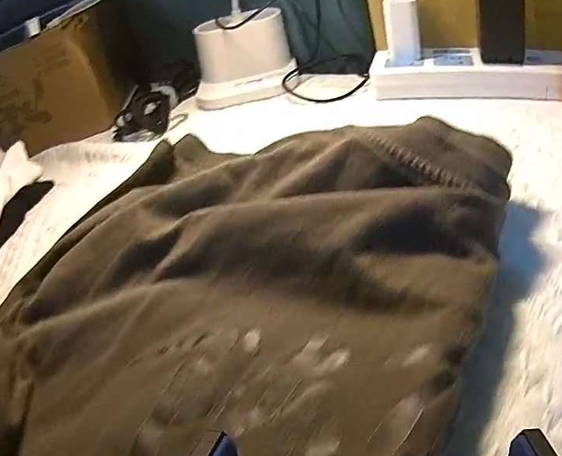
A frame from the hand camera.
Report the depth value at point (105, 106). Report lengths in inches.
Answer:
About 18.6 inches
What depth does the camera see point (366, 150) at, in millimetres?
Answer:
About 215 millimetres
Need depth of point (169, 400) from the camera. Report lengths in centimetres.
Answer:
About 18.2 centimetres
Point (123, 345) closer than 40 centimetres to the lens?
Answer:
Yes
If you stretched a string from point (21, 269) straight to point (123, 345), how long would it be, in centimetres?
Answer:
About 16.0 centimetres
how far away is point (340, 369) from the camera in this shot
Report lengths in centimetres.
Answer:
About 16.7 centimetres
